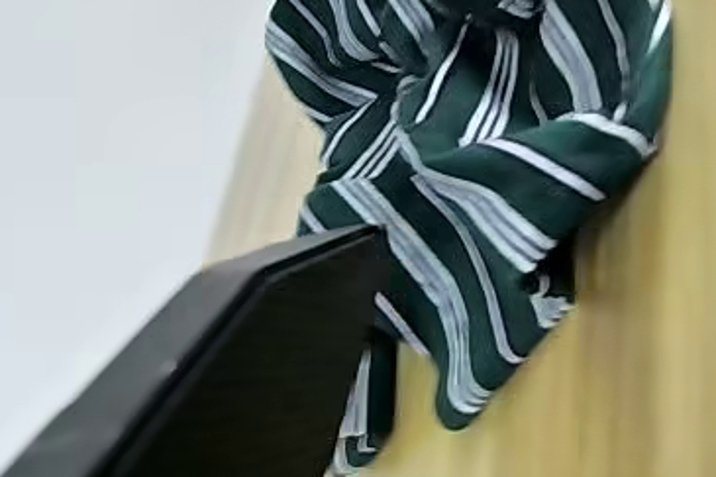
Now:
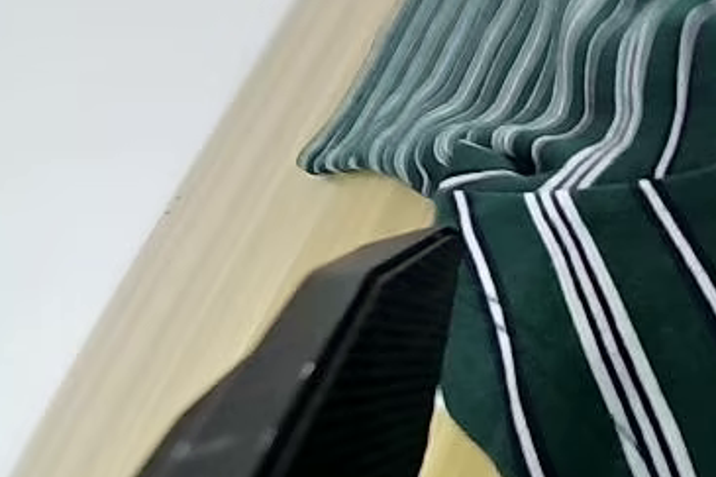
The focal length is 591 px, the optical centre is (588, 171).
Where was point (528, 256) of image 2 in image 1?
moved
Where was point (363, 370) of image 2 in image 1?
on the gripper
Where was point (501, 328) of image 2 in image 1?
moved
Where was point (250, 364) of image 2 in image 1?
on the gripper
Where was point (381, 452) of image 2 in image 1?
on the gripper
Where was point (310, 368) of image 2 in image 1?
on the gripper
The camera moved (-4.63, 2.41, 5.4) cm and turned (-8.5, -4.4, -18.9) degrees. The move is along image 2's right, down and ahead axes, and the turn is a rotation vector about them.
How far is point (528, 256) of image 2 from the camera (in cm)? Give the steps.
Same point in image 1: it moved, so can't triangulate
Depth by eye ≈ 13.9 cm
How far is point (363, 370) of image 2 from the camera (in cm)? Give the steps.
Same point in image 1: it moves with the camera, so can't triangulate
Depth by eye ≈ 6.6 cm
